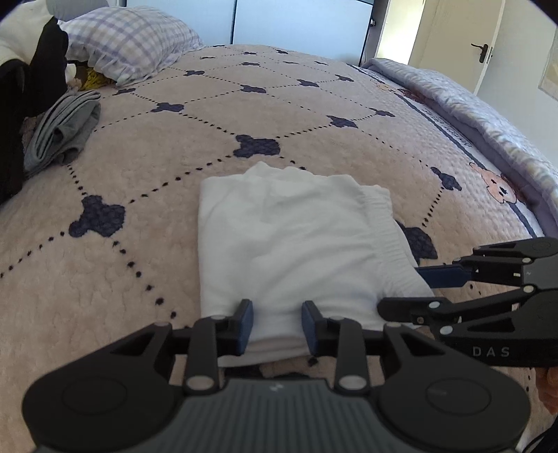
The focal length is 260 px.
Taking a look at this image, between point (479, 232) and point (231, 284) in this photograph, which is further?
point (479, 232)

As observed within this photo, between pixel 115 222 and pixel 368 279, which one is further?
pixel 115 222

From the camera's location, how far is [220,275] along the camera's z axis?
0.543 feet

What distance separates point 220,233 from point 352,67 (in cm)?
121.6

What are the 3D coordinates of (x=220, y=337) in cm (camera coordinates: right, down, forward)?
(-2.2, 3.7, 9.8)

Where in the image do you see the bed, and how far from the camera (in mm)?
(196,150), 299 mm

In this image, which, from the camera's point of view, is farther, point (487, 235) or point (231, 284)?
point (487, 235)

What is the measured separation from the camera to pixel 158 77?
550mm

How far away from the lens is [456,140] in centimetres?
53.5

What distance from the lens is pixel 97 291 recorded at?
0.16 meters

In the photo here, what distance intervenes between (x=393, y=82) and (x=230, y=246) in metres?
1.15

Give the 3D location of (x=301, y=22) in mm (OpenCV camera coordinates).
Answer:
(162, -1422, 1197)

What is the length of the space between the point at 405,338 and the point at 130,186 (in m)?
0.28

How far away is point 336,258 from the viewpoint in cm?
17.9

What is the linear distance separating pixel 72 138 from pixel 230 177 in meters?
0.26

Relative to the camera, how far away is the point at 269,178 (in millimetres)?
232

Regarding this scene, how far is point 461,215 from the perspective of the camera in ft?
0.98

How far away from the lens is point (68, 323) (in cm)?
13.5
